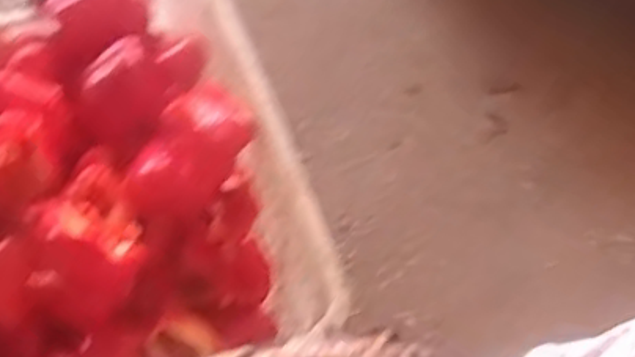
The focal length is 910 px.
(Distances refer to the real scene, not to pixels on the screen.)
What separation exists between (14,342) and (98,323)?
7.4 centimetres

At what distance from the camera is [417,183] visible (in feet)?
3.551

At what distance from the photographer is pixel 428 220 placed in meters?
1.058

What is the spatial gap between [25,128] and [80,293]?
15.0 cm

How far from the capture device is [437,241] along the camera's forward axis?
104.7 cm

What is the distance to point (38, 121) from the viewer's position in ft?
2.461

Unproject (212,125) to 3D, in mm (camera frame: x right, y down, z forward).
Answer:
(-88, -44, 763)

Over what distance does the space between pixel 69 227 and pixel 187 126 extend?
143 millimetres

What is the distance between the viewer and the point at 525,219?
1.075m

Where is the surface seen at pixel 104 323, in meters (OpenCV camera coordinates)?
(-0.189, 0.128, 0.786)

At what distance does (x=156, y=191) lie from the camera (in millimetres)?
783

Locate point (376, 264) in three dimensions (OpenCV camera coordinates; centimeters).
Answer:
(6.5, 9.7, 101.6)

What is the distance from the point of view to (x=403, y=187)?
1.077 metres

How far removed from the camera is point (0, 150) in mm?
740

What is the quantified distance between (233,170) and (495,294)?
1.259 feet

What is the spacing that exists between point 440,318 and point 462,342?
0.034 m

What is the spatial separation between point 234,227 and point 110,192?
11.6cm

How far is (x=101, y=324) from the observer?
0.786 m
